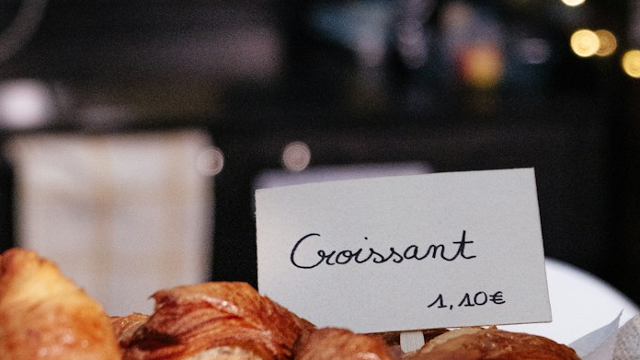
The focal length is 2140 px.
For the log: distance between point 409,228 and the price card at 407,250 in millimetres?
Answer: roughly 7 millimetres
Estimate the distance between the camera and the price card. I need it in millimetres.
Answer: roughly 694 millimetres
camera to point 45,310 distance pls
I need it in millimetres.
Answer: roughly 628 millimetres
Tell me the distance between the camera and point 322,260. I need it in millimetres.
Answer: roughly 696 millimetres
Tell me the distance from the viewpoint to point 513,298. I need it in millimetres.
Answer: roughly 697 millimetres
Can you tell how far point 409,228 is from the camera in millimetres?
Answer: roughly 694 millimetres
